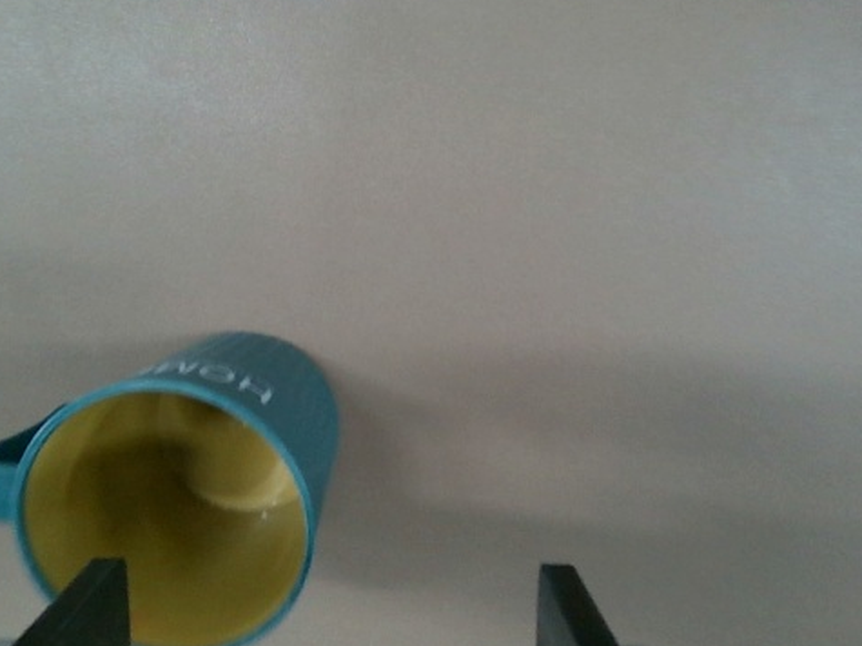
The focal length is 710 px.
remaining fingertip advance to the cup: 124 mm.
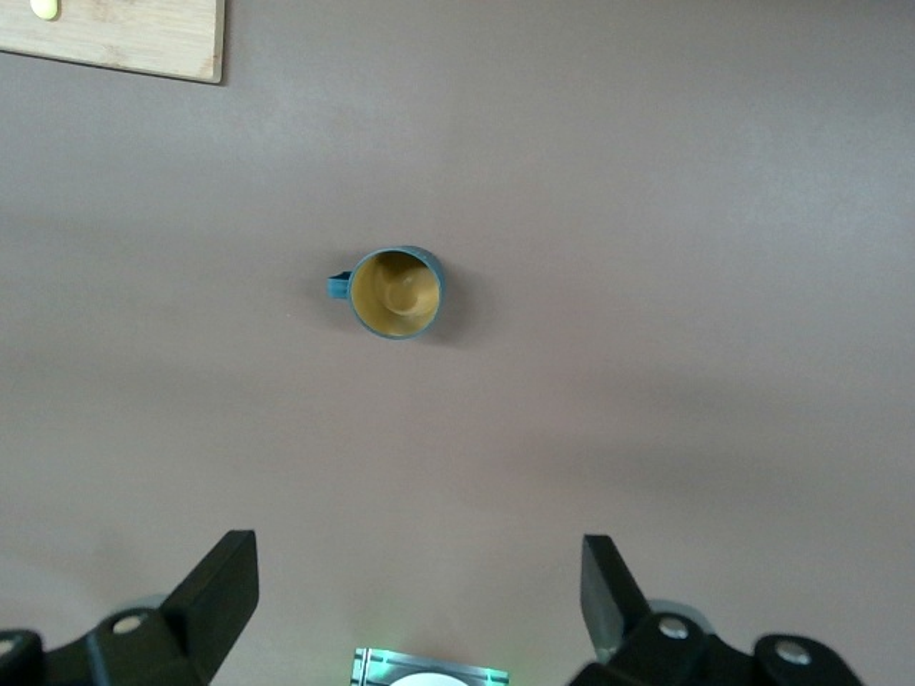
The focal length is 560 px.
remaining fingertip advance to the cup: 427 mm.
